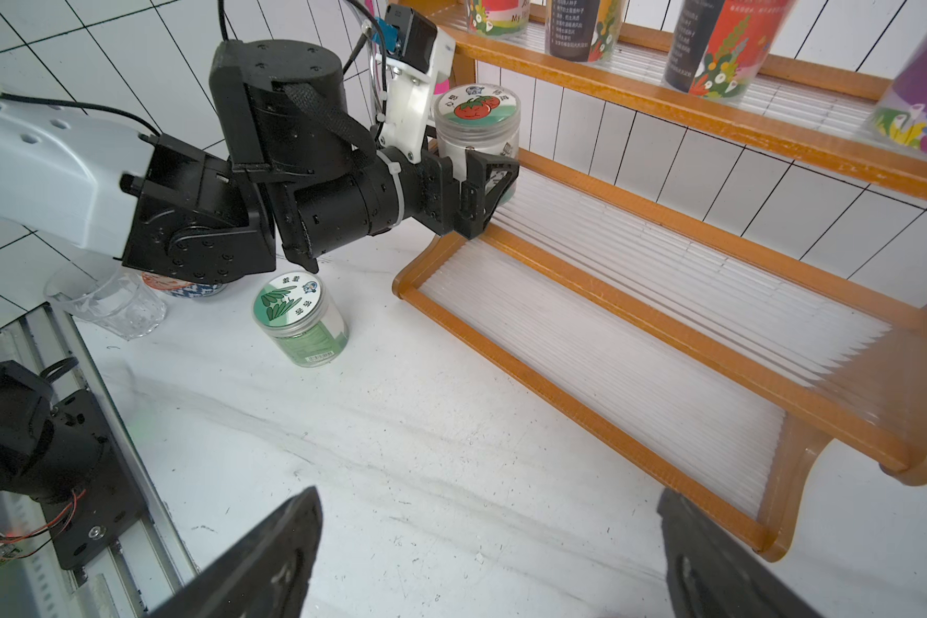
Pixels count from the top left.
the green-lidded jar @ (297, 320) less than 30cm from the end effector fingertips no
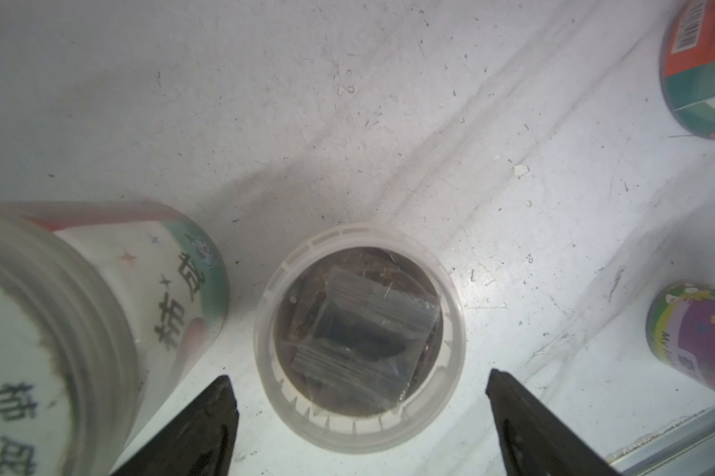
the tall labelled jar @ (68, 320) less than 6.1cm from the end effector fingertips no
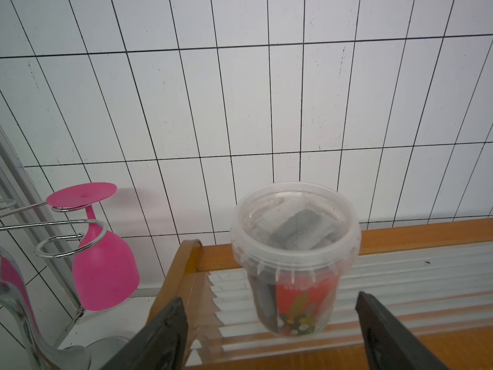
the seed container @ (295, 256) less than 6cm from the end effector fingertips yes
